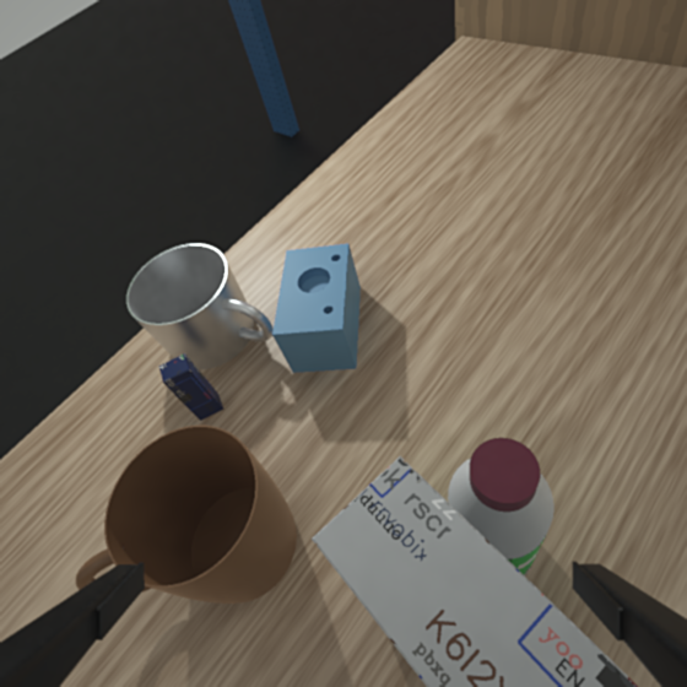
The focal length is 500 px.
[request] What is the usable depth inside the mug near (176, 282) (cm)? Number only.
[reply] 7.2
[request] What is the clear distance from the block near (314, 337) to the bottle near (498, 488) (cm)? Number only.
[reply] 14.9
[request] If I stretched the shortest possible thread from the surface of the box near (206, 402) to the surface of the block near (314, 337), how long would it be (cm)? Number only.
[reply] 6.8
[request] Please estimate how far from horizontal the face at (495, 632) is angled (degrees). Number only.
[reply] 0
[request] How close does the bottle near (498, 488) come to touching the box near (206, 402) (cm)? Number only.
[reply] 21.6
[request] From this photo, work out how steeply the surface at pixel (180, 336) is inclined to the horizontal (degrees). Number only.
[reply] 89
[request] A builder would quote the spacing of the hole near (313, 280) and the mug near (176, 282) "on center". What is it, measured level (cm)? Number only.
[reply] 11.9
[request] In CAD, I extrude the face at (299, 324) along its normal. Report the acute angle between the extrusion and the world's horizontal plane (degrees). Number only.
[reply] 90
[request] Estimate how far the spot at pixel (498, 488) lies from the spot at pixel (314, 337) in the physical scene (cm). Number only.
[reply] 21.5
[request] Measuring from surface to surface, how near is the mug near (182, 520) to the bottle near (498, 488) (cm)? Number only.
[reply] 10.4
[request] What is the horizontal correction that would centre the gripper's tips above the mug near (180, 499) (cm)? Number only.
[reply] 14.3
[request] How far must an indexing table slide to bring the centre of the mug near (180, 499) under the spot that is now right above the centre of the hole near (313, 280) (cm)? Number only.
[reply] 20.5
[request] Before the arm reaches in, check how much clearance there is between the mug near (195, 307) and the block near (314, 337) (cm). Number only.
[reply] 0.9
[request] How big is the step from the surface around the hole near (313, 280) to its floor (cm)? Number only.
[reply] 1.0
